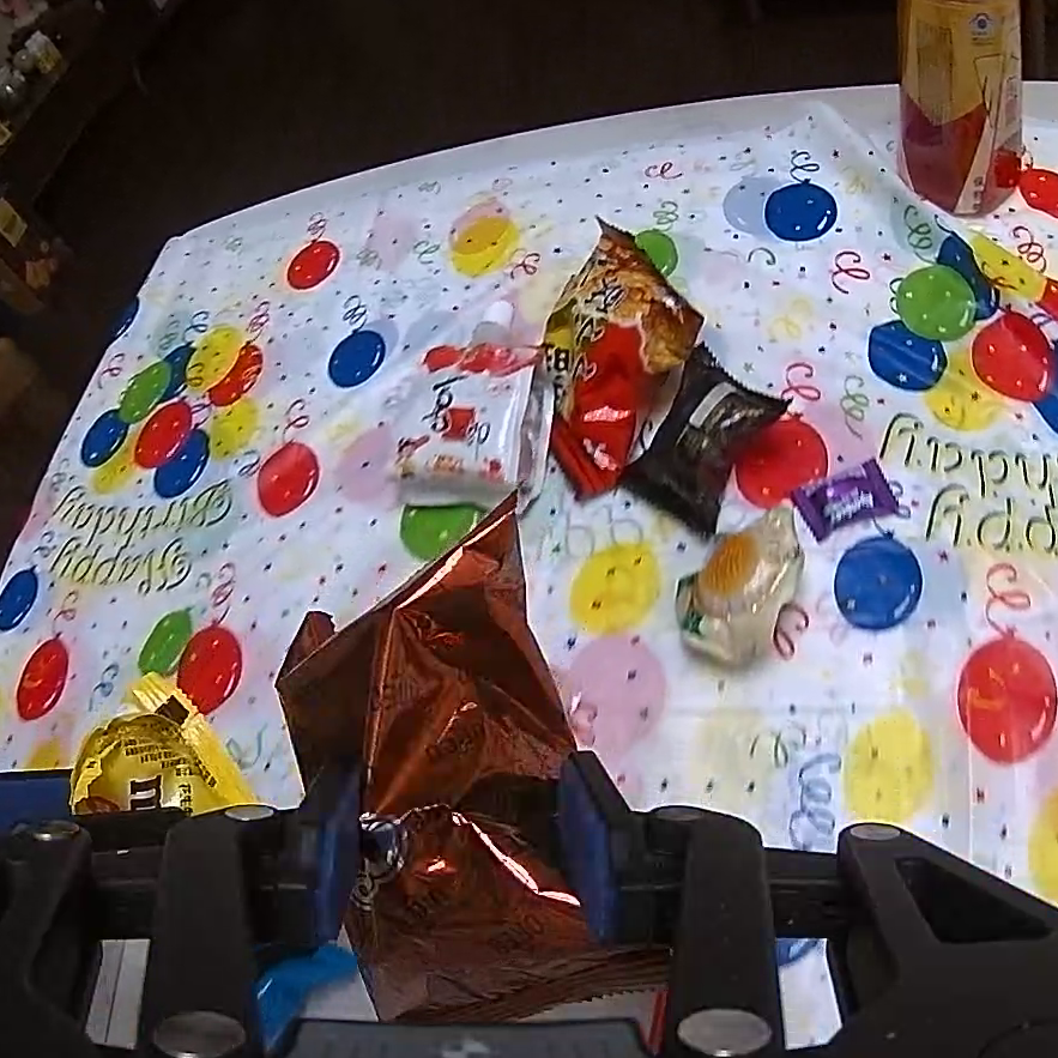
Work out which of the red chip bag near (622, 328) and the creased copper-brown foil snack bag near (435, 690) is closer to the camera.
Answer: The creased copper-brown foil snack bag, by the look of it.
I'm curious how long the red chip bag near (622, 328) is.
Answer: Probably 10.2 cm.
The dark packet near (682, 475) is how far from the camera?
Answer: The depth is 38.0 cm.
